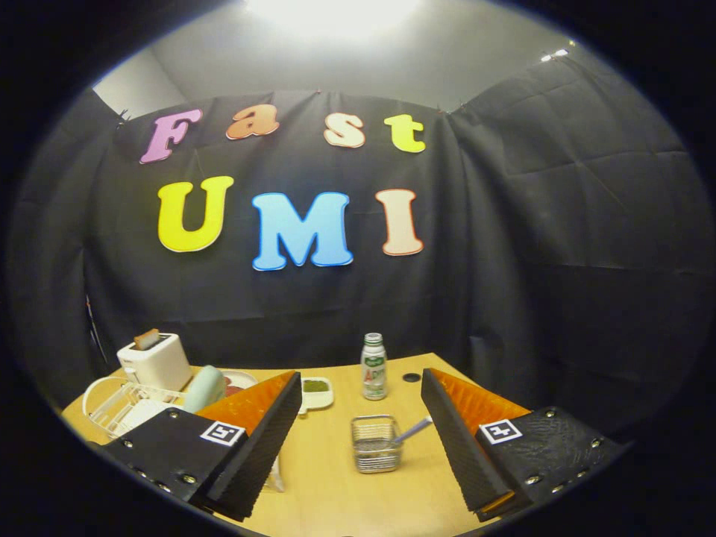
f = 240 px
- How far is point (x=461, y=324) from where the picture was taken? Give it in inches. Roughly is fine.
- 37 in
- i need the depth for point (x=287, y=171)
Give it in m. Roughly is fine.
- 0.82 m
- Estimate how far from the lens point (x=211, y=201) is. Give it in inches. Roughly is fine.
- 29 in
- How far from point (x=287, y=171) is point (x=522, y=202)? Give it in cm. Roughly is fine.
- 88 cm
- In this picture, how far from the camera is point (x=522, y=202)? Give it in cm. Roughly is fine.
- 72 cm
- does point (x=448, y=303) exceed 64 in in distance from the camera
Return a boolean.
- false
